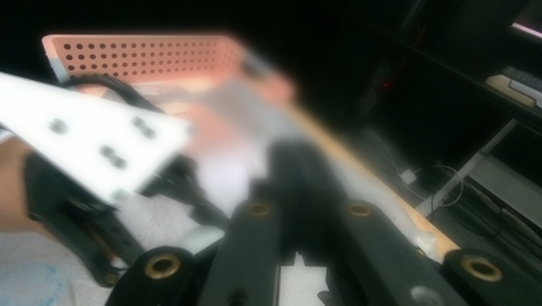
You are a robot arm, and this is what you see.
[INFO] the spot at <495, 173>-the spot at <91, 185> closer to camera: The spot at <91, 185>
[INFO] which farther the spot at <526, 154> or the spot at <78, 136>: The spot at <526, 154>
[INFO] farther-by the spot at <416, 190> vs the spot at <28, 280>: 1.4 m
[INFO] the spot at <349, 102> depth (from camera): 1.9 m
